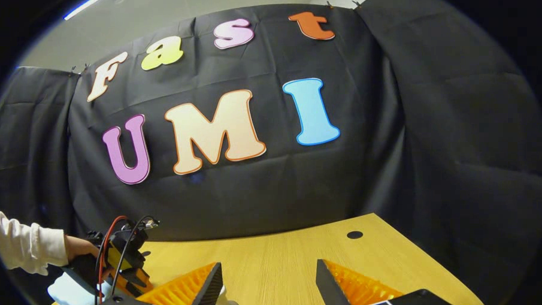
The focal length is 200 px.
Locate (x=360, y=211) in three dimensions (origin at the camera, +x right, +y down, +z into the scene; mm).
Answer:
(378, 269, 704)

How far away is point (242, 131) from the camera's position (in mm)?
716

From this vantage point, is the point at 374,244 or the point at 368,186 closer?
the point at 374,244

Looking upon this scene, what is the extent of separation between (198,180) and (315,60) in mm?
757

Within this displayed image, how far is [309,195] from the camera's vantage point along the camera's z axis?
700mm

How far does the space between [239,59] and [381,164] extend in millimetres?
798

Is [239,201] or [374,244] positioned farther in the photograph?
[239,201]

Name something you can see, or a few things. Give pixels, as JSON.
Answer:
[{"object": "cream long sleeve", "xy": [23, 241]}, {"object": "suitcase", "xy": [68, 295]}]

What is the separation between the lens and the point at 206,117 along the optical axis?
72.7 cm

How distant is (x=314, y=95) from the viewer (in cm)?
72.8

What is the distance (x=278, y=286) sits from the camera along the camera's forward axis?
362 mm

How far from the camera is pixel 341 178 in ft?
2.306

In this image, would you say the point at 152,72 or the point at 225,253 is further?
the point at 152,72

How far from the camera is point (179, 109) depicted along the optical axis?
2.351ft

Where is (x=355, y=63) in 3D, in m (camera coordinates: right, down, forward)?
(0.379, -0.480, 0.733)

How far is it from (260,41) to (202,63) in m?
0.295

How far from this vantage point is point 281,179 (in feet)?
2.298

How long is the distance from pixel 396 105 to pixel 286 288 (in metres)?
0.891
